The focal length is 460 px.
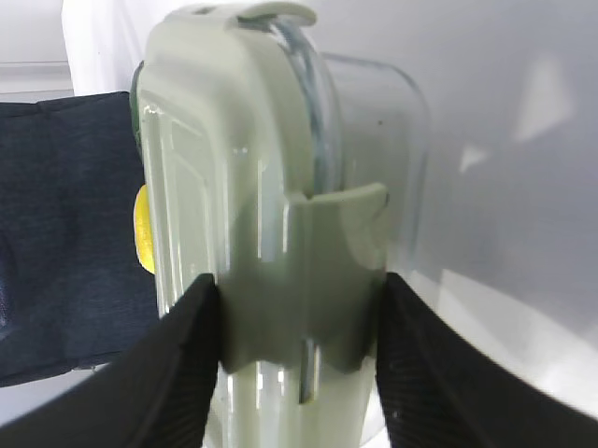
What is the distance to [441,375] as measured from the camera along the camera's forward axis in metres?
0.07

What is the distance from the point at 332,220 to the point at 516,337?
65mm

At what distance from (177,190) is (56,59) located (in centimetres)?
110.7

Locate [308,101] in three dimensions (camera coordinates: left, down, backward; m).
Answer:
(-0.001, -0.020, -0.086)

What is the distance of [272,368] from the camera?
9.8 centimetres

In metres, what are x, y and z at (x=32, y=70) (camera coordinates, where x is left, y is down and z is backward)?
(0.625, -0.319, -1.076)

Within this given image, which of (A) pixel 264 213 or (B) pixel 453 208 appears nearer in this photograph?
(A) pixel 264 213

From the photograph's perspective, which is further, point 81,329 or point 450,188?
point 81,329

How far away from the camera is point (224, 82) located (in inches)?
3.72

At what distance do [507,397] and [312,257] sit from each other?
0.04m

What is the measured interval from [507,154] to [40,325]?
365 mm

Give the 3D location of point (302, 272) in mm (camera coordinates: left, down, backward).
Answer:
(0, 12, -87)

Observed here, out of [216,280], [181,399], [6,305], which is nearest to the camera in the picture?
[181,399]

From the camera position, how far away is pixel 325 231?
86 mm

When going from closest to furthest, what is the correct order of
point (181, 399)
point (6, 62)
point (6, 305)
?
1. point (181, 399)
2. point (6, 305)
3. point (6, 62)

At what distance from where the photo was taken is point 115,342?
38.9 cm

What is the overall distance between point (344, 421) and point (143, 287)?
12.57 inches

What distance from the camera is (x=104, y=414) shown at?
2.49 inches

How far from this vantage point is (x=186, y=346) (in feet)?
0.28

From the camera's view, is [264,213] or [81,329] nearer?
[264,213]

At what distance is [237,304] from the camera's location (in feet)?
0.33

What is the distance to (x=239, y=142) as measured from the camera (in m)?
0.09
